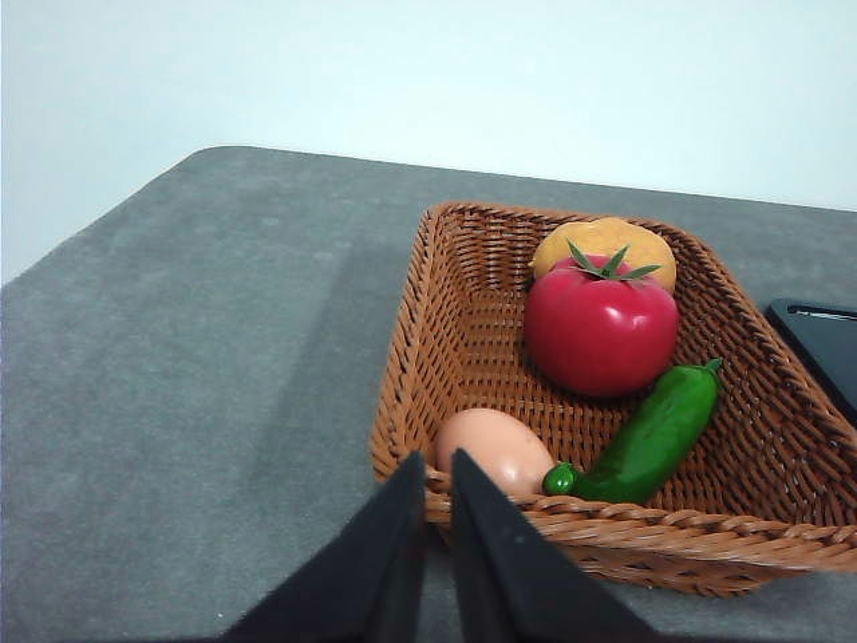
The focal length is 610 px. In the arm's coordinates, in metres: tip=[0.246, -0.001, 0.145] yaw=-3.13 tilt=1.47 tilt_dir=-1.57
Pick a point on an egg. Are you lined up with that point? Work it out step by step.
Egg: pixel (493, 448)
Going straight down, the gripper lands: below the image
Error right in the image ≈ 0.028 m
Error up in the image ≈ 0.101 m
Image right, in the arm's axes = (cos(yaw), sin(yaw)) = (cos(-3.13), sin(-3.13)) = (-1.000, -0.012)
Image up, in the arm's axes = (-sin(yaw), cos(yaw)) = (0.012, -1.000)
Move = error right × image right + error up × image up = 0.028 × (-1.000, -0.012) + 0.101 × (0.012, -1.000) = (-0.027, -0.101) m
Target = tip + move = (0.246, -0.001) + (-0.027, -0.101) = (0.219, -0.102) m
Length of the move = √((-0.027)² + (-0.101)²) = 0.105 m
Lined up (within 0.02 m)? 0.105 ≥ 0.02, so no
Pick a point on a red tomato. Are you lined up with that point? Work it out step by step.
Red tomato: pixel (601, 327)
Going straight down, the gripper lands: below the image
Error right in the image ≈ 0.088 m
Error up in the image ≈ 0.179 m
Image right, in the arm's axes = (cos(yaw), sin(yaw)) = (cos(-3.13), sin(-3.13)) = (-1.000, -0.012)
Image up, in the arm's axes = (-sin(yaw), cos(yaw)) = (0.012, -1.000)
Move = error right × image right + error up × image up = 0.088 × (-1.000, -0.012) + 0.179 × (0.012, -1.000) = (-0.086, -0.180) m
Target = tip + move = (0.246, -0.001) + (-0.086, -0.180) = (0.160, -0.181) m
Length of the move = √((-0.086)² + (-0.180)²) = 0.199 m
Lined up (within 0.02 m)? 0.199 ≥ 0.02, so no
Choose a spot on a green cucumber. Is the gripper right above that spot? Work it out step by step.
Green cucumber: pixel (654, 430)
Going straight down, the gripper lands: below the image
Error right in the image ≈ 0.107 m
Error up in the image ≈ 0.132 m
Image right, in the arm's axes = (cos(yaw), sin(yaw)) = (cos(-3.13), sin(-3.13)) = (-1.000, -0.012)
Image up, in the arm's axes = (-sin(yaw), cos(yaw)) = (0.012, -1.000)
Move = error right × image right + error up × image up = 0.107 × (-1.000, -0.012) + 0.132 × (0.012, -1.000) = (-0.105, -0.133) m
Target = tip + move = (0.246, -0.001) + (-0.105, -0.133) = (0.141, -0.134) m
Length of the move = √((-0.105)² + (-0.133)²) = 0.169 m
Lined up (within 0.02 m)? 0.169 ≥ 0.02, so no
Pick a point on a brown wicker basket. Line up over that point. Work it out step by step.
Brown wicker basket: pixel (447, 322)
Going straight down, the gripper lands: below the image
Error right in the image ≈ 0.012 m
Error up in the image ≈ 0.216 m
Image right, in the arm's axes = (cos(yaw), sin(yaw)) = (cos(-3.13), sin(-3.13)) = (-1.000, -0.012)
Image up, in the arm's axes = (-sin(yaw), cos(yaw)) = (0.012, -1.000)
Move = error right × image right + error up × image up = 0.012 × (-1.000, -0.012) + 0.216 × (0.012, -1.000) = (-0.009, -0.216) m
Target = tip + move = (0.246, -0.001) + (-0.009, -0.216) = (0.237, -0.217) m
Length of the move = √((-0.009)² + (-0.216)²) = 0.216 m
Lined up to begin with (within 0.02 m)? 0.216 ≥ 0.02, so no
